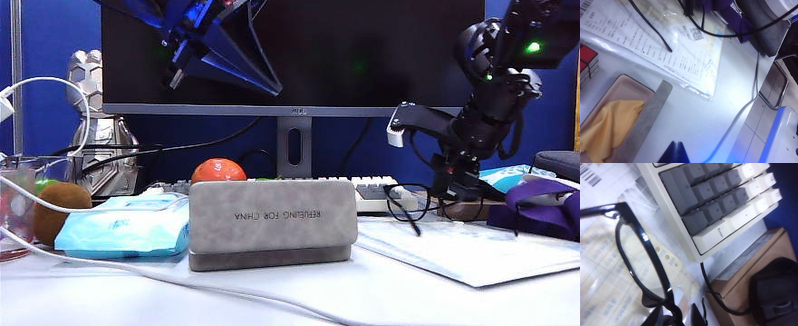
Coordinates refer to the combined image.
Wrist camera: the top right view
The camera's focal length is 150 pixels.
Input: What forward distance along the gripper's axis separates the fingertips from the yellow cloth at x=607, y=129? Tell me briefly.
Output: 3.6 inches ahead.
Input: What's the lateral misalignment of the yellow cloth at x=607, y=129 relative to the jaws? Tell me briefly.
Output: Close to 4.3 inches to the left.
